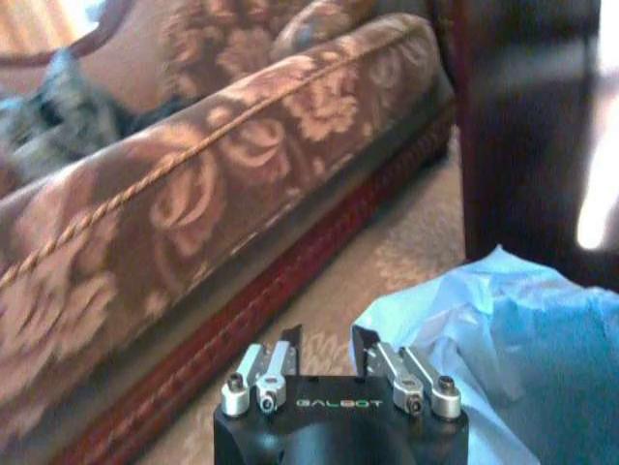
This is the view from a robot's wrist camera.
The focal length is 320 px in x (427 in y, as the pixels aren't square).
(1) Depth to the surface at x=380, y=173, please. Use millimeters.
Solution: 1024
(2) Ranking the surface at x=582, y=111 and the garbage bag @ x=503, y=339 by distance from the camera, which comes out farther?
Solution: surface at x=582, y=111
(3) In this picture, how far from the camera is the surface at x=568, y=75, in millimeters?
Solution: 485
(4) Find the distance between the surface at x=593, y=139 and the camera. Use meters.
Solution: 0.489
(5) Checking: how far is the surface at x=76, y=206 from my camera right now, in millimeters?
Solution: 472
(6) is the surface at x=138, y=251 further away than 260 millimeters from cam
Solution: Yes
